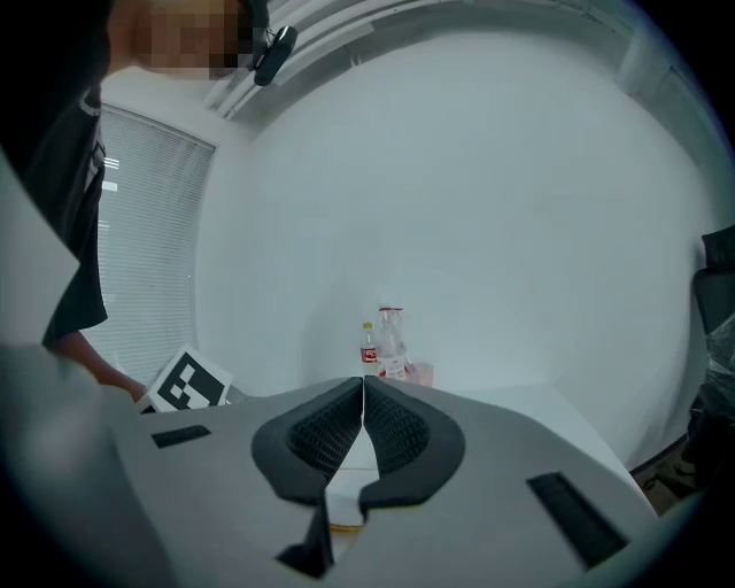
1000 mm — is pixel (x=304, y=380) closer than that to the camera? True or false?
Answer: True
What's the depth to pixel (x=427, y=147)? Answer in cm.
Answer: 49.0 cm
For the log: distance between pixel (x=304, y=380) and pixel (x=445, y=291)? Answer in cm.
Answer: 67.5 cm
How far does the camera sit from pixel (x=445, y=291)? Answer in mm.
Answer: 476 mm
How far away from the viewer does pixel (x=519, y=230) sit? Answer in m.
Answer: 0.381 m
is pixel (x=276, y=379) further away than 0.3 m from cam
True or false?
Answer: True
